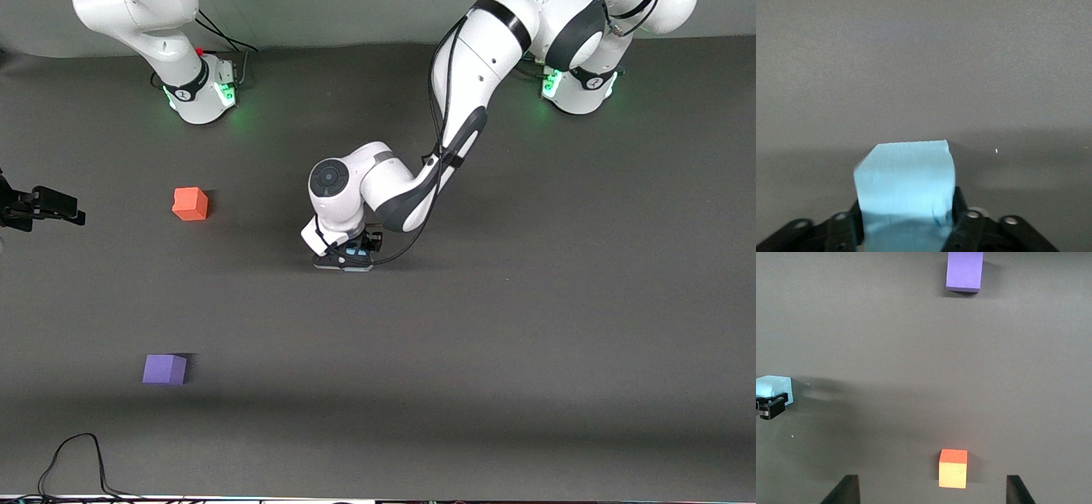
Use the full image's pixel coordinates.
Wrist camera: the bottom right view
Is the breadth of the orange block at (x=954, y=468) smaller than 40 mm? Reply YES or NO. NO
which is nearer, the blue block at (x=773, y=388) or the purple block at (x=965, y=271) the purple block
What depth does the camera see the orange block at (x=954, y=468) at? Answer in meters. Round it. 0.54 m
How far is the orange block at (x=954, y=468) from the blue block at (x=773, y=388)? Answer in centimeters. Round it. 43 cm
